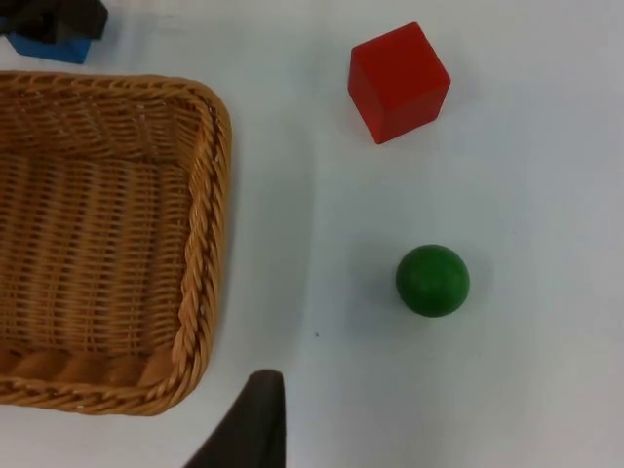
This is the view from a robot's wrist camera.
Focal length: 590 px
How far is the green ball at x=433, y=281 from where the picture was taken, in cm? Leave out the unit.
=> 34.5
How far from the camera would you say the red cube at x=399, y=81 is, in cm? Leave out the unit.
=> 37.6
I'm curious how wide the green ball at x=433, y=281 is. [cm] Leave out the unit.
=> 4.3
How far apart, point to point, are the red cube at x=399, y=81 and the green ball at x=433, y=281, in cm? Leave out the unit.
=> 13.0
